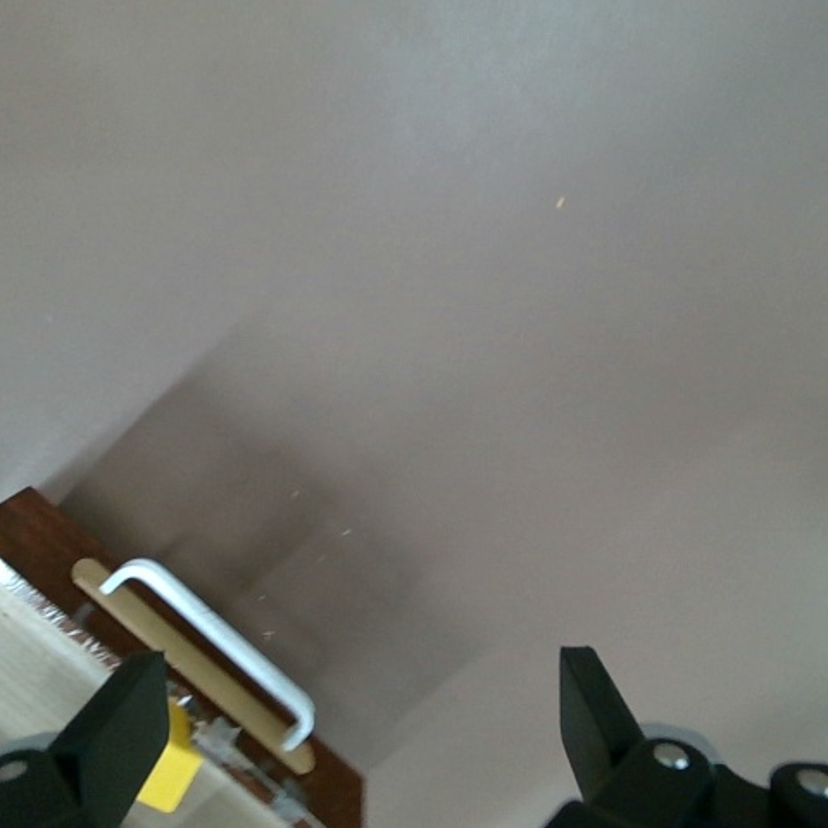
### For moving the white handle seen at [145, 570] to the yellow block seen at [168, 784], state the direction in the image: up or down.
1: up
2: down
2

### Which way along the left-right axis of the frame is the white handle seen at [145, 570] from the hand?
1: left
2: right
1

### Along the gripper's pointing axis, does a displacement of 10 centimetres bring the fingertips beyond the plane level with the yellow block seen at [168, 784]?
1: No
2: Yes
1

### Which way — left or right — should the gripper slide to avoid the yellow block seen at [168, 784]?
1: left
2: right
2

